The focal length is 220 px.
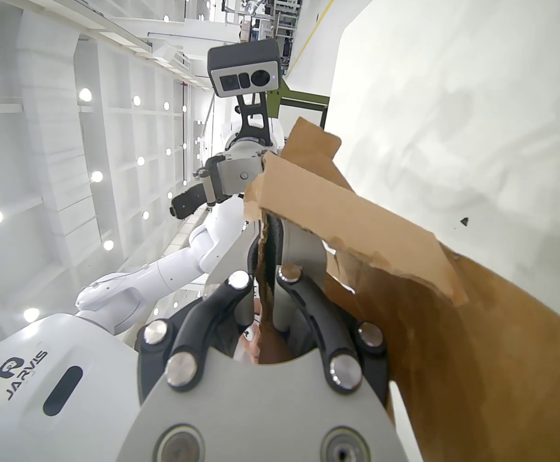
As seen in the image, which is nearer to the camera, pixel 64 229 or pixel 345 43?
pixel 345 43

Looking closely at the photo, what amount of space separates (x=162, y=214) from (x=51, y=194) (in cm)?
290.9

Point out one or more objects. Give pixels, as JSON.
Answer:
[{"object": "carton", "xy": [352, 224]}]

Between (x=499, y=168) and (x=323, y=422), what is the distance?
0.732ft

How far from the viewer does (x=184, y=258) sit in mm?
504

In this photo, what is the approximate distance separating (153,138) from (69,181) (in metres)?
2.43

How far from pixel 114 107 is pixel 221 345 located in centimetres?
556.1

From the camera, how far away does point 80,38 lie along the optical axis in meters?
3.08

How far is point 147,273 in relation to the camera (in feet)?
1.65

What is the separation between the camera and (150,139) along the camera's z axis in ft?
16.73

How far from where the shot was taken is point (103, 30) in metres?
2.98

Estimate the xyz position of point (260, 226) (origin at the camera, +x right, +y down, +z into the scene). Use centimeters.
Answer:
(-1.1, -0.2, 11.5)

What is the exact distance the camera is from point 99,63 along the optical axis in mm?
3335

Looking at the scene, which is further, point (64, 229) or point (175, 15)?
point (175, 15)

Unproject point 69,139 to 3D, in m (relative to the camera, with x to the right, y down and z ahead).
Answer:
(-3.524, -1.514, 3.230)

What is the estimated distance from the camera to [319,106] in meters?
0.89

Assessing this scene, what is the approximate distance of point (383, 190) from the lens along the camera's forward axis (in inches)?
12.58
